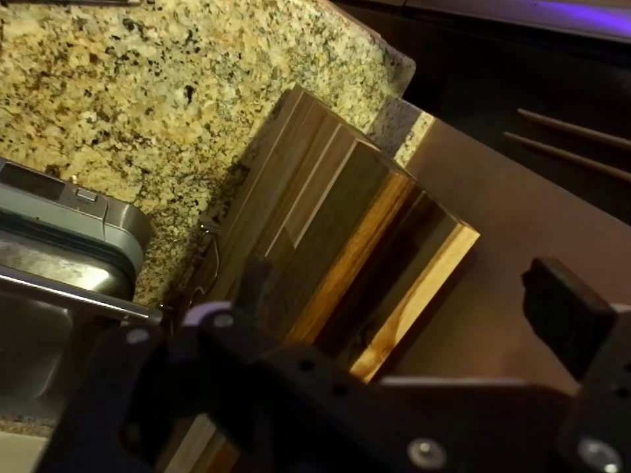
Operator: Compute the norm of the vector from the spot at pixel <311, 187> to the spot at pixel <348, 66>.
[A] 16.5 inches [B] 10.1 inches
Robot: [B]
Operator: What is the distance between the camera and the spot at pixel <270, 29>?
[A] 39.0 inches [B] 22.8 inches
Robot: [B]
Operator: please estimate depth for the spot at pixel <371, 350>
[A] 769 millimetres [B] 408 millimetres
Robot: [B]
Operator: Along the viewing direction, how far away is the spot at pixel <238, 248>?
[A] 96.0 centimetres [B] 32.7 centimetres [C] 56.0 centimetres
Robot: [C]
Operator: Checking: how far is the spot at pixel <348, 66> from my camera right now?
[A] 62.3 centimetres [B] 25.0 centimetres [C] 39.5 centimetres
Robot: [A]
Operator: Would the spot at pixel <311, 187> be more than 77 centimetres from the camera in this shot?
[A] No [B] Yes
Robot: [A]
